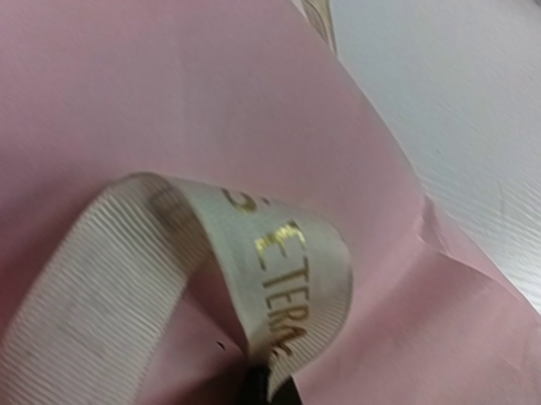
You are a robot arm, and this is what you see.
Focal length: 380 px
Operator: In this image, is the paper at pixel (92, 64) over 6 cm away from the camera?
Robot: yep
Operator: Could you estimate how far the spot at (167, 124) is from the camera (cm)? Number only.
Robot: 11.7
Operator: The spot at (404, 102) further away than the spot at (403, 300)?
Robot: yep
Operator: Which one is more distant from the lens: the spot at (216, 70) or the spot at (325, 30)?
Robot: spot at (325, 30)
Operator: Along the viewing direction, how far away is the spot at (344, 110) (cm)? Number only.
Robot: 14.5
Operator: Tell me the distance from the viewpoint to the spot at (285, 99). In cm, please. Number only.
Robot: 13.7
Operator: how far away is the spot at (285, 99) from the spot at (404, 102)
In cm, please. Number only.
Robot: 5.9
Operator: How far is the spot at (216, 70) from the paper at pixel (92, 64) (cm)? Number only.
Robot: 4.5
